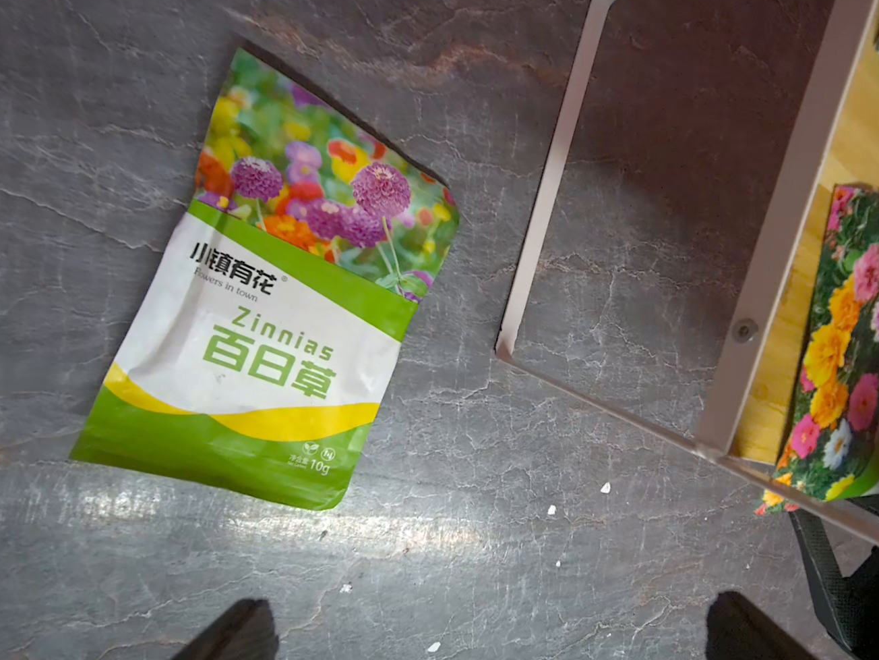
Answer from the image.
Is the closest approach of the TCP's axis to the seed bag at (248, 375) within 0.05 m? No
